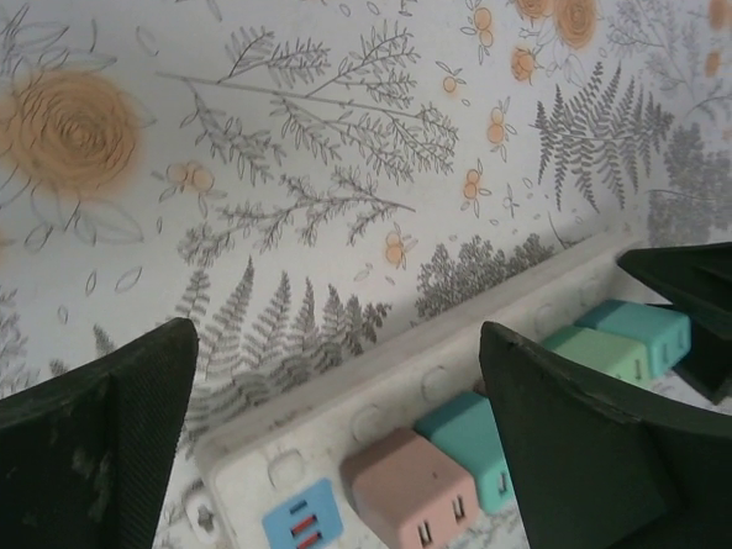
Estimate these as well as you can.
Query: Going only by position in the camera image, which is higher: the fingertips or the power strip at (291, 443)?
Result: the fingertips
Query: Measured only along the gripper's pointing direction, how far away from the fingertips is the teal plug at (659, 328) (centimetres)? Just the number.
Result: 6.5
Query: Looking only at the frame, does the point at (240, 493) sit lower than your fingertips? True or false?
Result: true
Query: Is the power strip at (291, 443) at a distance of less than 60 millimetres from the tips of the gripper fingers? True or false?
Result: false
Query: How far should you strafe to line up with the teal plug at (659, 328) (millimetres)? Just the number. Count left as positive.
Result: -179
